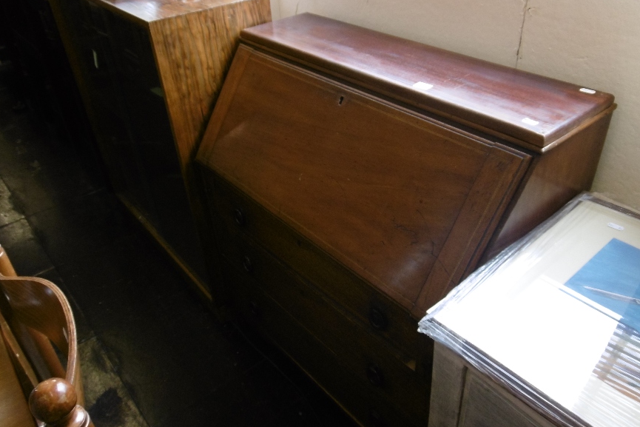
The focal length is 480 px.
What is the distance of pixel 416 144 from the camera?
1020 mm

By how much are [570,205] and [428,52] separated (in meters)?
0.54

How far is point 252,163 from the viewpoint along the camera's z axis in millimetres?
1330

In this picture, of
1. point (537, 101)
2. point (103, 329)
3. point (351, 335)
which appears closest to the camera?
point (537, 101)

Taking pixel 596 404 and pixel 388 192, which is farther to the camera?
pixel 388 192

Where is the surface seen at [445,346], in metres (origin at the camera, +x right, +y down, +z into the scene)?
(0.20, 0.22, 0.79)

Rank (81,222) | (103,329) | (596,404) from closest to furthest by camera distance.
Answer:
(596,404), (103,329), (81,222)

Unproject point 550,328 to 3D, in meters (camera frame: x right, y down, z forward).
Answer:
(0.37, 0.19, 0.78)

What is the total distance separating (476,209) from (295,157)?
0.50 meters

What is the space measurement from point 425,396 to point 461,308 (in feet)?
1.12

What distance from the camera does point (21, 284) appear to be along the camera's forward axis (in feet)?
2.83

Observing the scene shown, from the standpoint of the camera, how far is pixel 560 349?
75 cm

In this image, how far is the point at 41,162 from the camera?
10.1 feet

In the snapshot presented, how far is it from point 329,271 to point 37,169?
8.45ft

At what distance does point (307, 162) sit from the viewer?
1.21 metres

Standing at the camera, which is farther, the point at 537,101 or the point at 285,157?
the point at 285,157

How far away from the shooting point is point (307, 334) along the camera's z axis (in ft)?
4.78

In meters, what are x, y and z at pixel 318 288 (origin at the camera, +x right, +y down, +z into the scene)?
(0.00, 0.19, 1.26)

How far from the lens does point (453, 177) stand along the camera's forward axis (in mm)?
951

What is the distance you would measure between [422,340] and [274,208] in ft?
1.64

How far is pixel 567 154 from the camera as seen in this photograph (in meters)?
0.96

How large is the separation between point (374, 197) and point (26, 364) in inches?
33.0

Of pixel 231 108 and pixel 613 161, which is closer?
pixel 613 161
